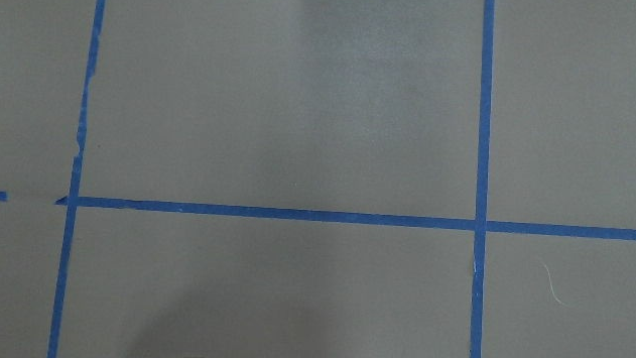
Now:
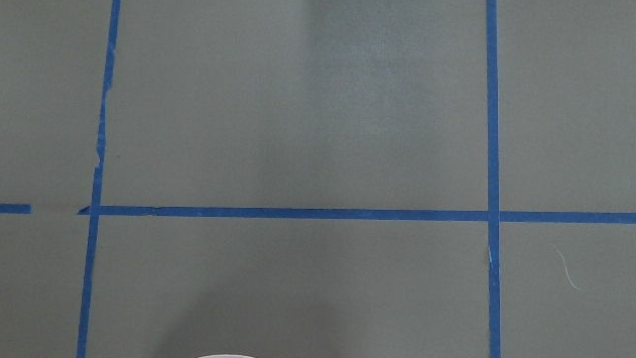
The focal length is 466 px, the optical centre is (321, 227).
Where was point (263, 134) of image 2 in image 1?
[249, 130]
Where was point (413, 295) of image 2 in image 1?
[395, 303]
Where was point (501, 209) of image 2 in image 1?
[488, 218]
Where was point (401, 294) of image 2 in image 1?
[383, 301]
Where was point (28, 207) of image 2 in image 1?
[4, 194]
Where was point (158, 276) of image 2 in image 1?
[135, 272]
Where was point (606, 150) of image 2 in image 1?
[597, 163]
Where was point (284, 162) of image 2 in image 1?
[270, 161]
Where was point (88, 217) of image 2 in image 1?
[65, 207]
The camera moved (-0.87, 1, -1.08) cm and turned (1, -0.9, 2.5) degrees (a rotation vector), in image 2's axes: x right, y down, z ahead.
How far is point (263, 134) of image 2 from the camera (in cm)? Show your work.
In image 1: (249, 130)
Lens distortion: small
Corrected for the turn = (249, 130) rotated by (-1, 0.9, -2.5) degrees = (253, 142)
Shift in x = 253 - 263 = -10 px
Pixels from centre = 253 - 321 = -68 px
Depth = (focal length × move right - pixels from centre × move ahead) / shift = (466 × (-0.87) - (-68) × (-1.08)) / (-10) = (-405.42 - 73.44) / (-10) = -478.86 / (-10) = 47.9 cm
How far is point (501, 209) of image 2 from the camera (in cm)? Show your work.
In image 1: (488, 218)
Lens distortion: small
Corrected for the turn = (488, 218) rotated by (-1, 0.9, -2.5) degrees = (496, 219)
Shift in y = 219 - 209 = 10 px
Pixels from centre = 219 - 227 = -8 px
Depth = (focal length × move down - pixels from centre × move ahead) / shift = (466 × 1 - (-8) × (-1.08)) / 10 = (466 - 8.64) / 10 = 457.36 / 10 = 45.7 cm
